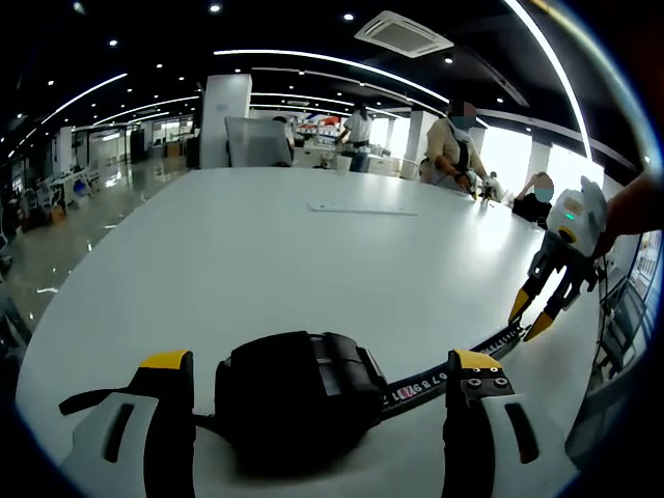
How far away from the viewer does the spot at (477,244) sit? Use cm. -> 47.1
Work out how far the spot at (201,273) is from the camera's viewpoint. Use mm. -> 241
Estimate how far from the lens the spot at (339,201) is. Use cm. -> 56.9
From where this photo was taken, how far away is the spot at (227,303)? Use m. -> 0.208
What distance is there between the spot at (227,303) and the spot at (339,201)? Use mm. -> 429
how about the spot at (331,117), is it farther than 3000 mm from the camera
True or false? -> true
